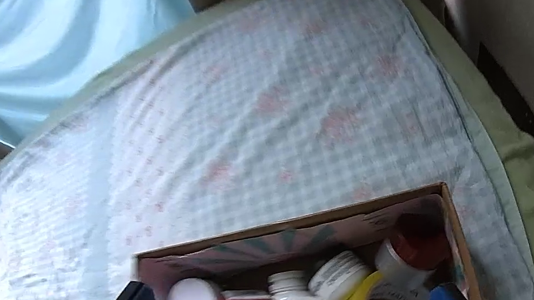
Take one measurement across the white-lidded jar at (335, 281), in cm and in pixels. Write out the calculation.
Real span ≈ 5.1 cm
Edge pixels: (321, 298), (357, 256)
Apparent span = √((357 - 321)² + (298 - 256)²) = 55 px
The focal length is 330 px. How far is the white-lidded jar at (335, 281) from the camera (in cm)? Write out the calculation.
Distance = focal length · real span / apparent span = 330 · 5.1 / 55 = 30.6 cm
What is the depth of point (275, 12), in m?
0.523
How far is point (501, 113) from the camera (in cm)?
35.4
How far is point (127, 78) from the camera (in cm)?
61.2
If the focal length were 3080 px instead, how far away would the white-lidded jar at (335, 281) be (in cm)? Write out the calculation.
Distance = focal length · real span / apparent span = 3080 · 5.1 / 55 = 285.6 cm
